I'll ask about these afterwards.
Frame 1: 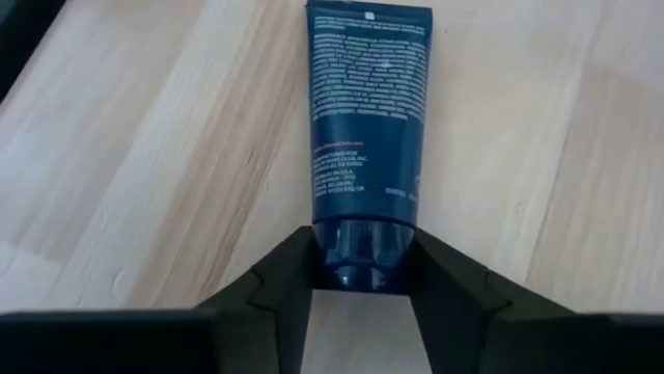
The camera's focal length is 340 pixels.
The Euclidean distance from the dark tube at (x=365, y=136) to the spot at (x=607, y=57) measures 10.4 centimetres.
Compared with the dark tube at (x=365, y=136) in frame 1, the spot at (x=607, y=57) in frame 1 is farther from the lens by 3.2 centimetres.
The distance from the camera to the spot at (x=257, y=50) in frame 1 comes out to 11.4 centimetres.
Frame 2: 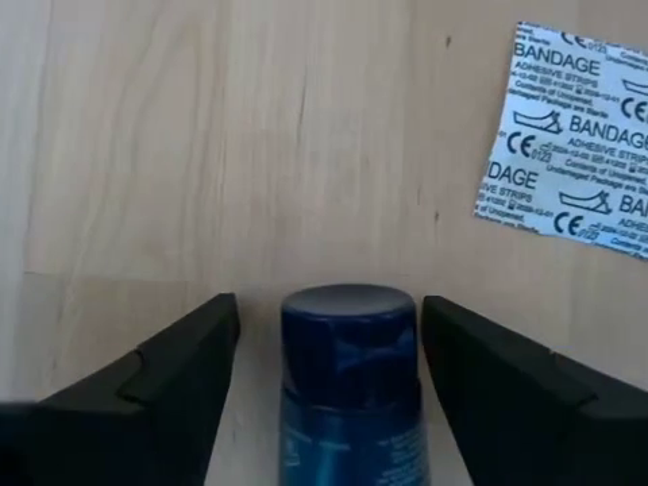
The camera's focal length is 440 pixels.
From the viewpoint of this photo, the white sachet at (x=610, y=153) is 11.8 centimetres away.
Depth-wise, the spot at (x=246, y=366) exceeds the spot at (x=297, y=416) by 2.2 centimetres.
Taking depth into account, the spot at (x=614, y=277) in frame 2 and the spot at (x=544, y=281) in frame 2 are 1.9 centimetres apart.
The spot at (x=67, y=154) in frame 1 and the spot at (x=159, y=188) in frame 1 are 3.1 centimetres apart.
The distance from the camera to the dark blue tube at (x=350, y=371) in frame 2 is 8.2 centimetres.
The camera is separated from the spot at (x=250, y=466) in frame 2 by 10.6 centimetres.
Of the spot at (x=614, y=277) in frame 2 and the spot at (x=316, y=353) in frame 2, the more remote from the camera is the spot at (x=614, y=277) in frame 2.
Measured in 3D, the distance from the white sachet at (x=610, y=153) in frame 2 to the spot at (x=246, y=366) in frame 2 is 10.8 centimetres.
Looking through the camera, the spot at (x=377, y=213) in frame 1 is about 8.8 centimetres away.
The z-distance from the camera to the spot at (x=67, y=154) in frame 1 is 10.4 centimetres.
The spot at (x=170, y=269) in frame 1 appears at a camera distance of 10.1 centimetres.
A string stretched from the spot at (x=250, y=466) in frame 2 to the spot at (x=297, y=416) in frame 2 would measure 3.2 centimetres.
